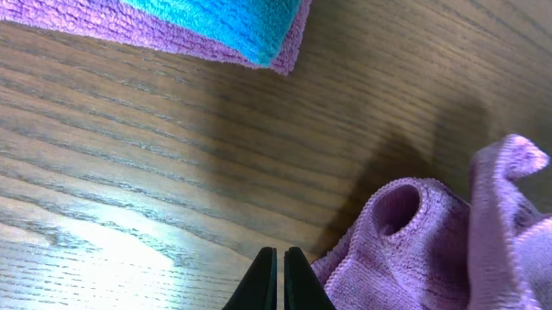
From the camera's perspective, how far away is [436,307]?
14.8 centimetres

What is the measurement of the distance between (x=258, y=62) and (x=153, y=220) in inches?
3.83

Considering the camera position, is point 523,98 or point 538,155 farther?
point 523,98

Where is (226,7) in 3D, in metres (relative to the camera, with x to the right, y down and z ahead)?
(-0.020, -0.059, 0.119)

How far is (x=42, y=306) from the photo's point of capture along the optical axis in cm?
14.7

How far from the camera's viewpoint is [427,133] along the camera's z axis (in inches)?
7.59

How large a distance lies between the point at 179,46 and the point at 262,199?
90 mm

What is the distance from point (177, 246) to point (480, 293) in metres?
0.14

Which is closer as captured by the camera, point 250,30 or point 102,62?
point 250,30

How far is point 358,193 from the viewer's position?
0.603ft

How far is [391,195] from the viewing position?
155 millimetres

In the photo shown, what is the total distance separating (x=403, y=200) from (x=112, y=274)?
157mm

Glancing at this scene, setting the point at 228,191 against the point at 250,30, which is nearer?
the point at 250,30

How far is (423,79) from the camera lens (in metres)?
0.19

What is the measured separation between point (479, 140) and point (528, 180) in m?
0.06

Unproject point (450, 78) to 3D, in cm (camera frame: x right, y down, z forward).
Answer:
(11.5, -5.0, 19.4)

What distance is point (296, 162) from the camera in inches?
6.81

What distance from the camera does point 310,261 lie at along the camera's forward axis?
180mm

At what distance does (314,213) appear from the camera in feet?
0.58

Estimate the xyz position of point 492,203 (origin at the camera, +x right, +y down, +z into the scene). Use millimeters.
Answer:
(98, 22, 133)

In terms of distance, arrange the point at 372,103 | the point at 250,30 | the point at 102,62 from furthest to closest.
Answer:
1. the point at 372,103
2. the point at 102,62
3. the point at 250,30

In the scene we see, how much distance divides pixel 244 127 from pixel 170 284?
0.09 meters

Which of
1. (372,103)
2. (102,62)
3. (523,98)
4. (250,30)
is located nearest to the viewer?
(250,30)
